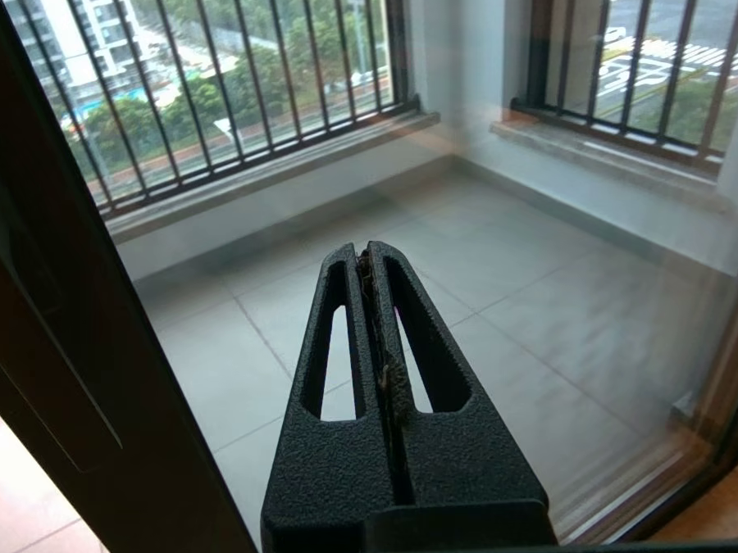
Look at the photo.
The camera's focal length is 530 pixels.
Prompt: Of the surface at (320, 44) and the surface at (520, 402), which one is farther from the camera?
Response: the surface at (320, 44)

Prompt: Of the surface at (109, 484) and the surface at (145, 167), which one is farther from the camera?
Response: the surface at (145, 167)

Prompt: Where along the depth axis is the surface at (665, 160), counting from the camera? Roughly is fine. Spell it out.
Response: one hundred sixty-seven centimetres

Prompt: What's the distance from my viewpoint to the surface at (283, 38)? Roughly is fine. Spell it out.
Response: one hundred eighty-five centimetres

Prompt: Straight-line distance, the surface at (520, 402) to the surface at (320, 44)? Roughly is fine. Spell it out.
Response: one hundred forty-four centimetres

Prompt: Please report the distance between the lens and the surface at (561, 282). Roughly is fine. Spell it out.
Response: one hundred seventy-two centimetres

